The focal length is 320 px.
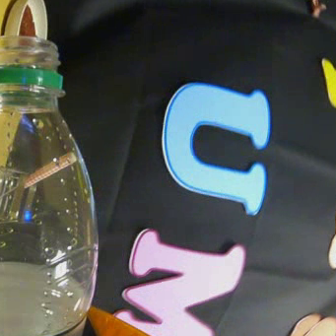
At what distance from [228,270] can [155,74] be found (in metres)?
0.56

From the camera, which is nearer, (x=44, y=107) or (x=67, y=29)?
(x=44, y=107)

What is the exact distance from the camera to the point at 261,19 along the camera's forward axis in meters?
0.97

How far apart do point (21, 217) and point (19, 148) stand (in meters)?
0.02

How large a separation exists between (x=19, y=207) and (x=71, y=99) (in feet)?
2.27

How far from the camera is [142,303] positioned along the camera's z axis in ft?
2.14

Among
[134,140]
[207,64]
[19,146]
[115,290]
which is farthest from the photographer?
[207,64]

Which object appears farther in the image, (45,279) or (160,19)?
(160,19)

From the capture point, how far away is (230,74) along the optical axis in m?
0.86

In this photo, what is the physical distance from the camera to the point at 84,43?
2.551ft

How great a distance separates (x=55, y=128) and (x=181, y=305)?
27.13 inches

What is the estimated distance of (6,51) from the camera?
0.284ft

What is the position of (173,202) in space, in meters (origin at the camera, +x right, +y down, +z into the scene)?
(0.013, 0.085, 0.721)

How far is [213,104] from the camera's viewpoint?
81.5cm

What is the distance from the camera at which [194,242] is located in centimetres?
71.5

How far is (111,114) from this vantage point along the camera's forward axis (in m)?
0.74

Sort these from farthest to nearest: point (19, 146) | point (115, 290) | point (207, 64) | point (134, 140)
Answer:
point (207, 64), point (134, 140), point (115, 290), point (19, 146)

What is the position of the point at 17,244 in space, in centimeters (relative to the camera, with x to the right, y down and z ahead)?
(-4.2, 2.6, 8.4)

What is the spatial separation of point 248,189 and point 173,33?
0.50 metres

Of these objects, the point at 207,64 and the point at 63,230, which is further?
the point at 207,64

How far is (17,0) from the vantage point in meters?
0.51

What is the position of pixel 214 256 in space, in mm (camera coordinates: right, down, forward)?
(121, 223, 723)

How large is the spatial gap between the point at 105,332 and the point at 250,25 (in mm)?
1064
